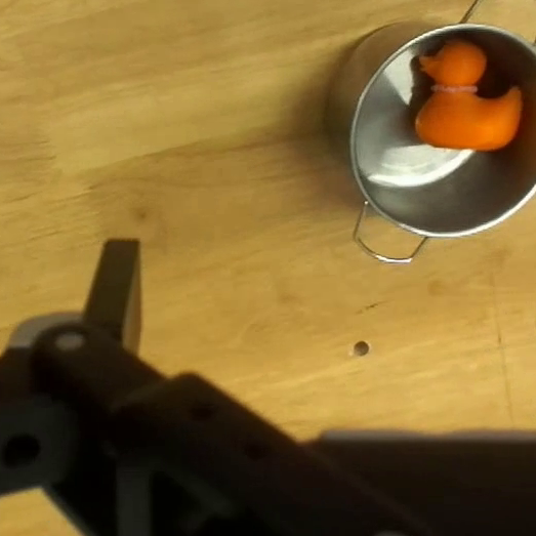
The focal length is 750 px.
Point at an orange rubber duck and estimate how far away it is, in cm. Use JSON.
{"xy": [464, 121], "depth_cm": 35.9}
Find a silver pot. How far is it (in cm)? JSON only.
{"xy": [446, 193], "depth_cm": 38.1}
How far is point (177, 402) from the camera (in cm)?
9.3
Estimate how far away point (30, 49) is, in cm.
38.1
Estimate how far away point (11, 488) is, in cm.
11.6
